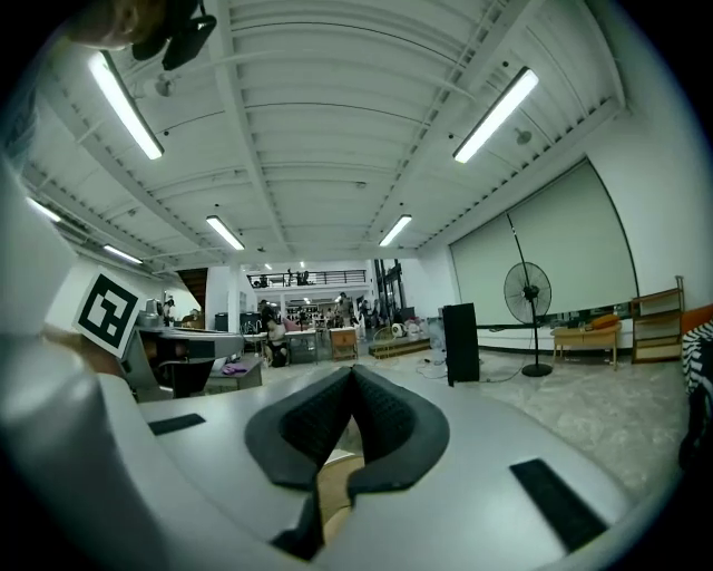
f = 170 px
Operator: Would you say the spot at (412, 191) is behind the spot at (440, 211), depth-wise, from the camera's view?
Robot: nope
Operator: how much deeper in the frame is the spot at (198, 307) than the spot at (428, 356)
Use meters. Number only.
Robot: 1.46
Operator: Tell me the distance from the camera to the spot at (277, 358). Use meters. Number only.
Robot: 3.39
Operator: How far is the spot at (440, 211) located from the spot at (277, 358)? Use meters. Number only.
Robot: 4.60
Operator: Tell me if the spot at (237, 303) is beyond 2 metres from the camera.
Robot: yep
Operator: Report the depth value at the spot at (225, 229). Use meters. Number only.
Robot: 2.22
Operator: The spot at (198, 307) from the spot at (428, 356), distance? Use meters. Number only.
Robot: 7.10
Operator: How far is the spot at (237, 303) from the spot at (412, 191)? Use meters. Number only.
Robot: 4.50
